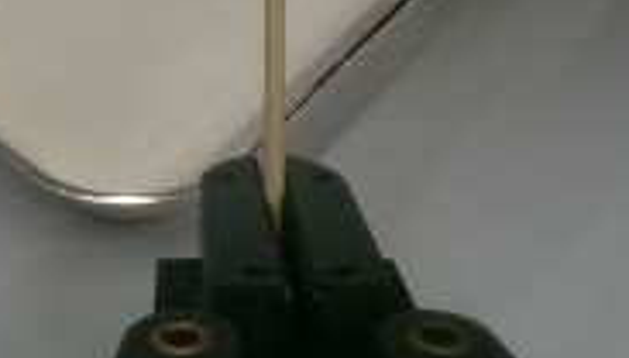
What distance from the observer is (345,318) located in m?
0.076

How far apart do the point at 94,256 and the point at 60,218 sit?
0.038 feet

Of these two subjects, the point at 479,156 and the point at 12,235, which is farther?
the point at 479,156

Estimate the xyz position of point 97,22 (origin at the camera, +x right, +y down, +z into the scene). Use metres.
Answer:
(-0.053, -0.039, 0.178)

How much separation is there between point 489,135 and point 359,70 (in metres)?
0.034

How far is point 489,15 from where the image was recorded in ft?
0.663

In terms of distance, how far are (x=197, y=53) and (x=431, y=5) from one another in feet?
0.211

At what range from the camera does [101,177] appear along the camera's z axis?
0.154 metres

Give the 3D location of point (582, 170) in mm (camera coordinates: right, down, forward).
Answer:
(58, -2, 178)

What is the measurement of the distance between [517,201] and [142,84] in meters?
0.087

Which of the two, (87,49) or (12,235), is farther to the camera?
(87,49)

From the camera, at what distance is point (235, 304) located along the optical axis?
76 mm

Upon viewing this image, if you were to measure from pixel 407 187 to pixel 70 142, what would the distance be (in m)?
0.074

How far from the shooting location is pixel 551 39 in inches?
7.88

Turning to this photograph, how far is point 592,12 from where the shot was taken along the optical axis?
0.208 m

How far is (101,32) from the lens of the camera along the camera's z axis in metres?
0.176

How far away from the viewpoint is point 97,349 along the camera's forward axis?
0.135 metres

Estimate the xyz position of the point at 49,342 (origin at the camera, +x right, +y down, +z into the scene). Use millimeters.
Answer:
(-50, 31, 134)

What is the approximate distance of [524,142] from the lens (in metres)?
0.179

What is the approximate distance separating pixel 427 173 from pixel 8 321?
94 millimetres
